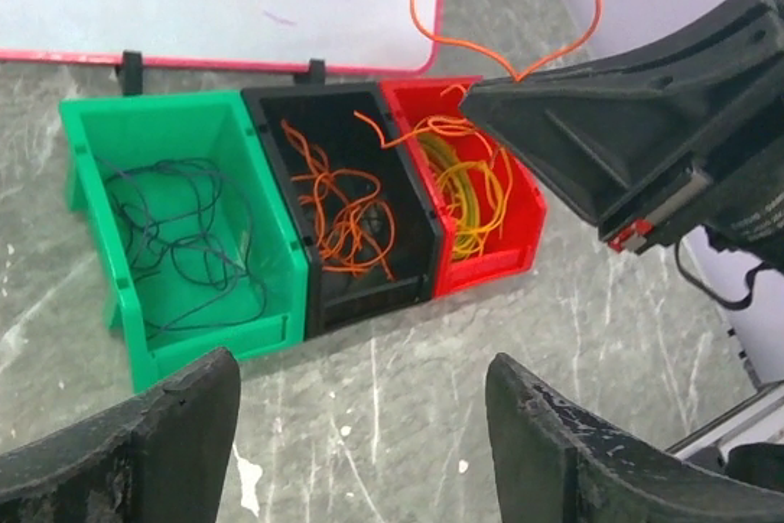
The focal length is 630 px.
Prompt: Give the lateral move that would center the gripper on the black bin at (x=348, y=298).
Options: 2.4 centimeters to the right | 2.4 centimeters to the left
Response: 2.4 centimeters to the left

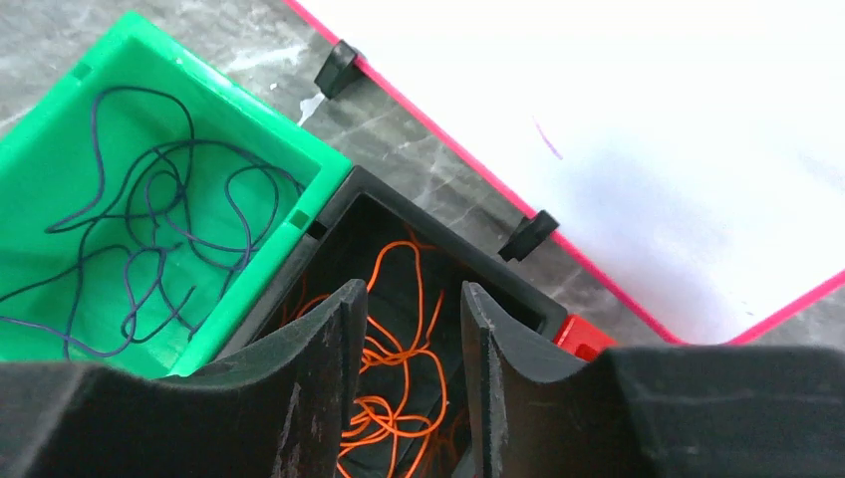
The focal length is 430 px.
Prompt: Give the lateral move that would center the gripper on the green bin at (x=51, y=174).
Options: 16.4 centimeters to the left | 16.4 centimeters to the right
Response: 16.4 centimeters to the left

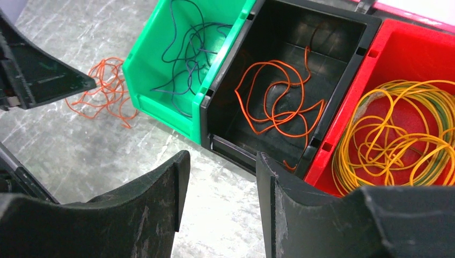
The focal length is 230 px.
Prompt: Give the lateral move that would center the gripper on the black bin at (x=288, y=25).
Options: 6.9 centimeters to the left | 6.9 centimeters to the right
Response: 6.9 centimeters to the right

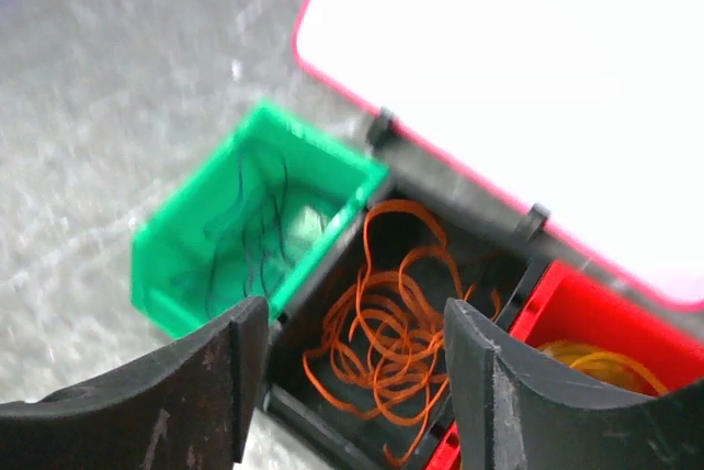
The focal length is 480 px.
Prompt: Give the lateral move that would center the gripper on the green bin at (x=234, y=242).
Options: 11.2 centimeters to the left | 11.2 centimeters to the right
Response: 11.2 centimeters to the left

